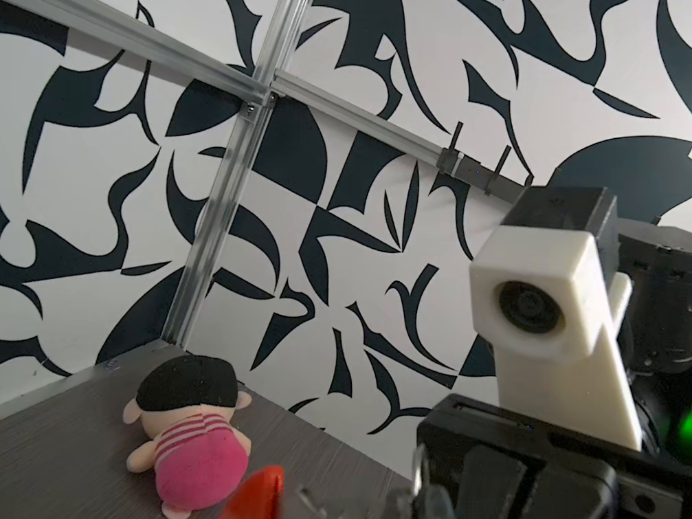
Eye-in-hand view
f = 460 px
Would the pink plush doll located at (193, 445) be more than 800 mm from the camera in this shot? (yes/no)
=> no
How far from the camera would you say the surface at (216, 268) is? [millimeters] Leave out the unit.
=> 853
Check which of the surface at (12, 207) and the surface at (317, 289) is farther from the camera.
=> surface at (317, 289)
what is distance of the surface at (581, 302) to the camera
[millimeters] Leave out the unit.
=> 114
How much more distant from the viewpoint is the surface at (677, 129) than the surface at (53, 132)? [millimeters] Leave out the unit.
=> 98
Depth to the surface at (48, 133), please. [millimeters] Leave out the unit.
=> 512
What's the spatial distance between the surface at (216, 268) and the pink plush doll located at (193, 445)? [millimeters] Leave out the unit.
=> 371
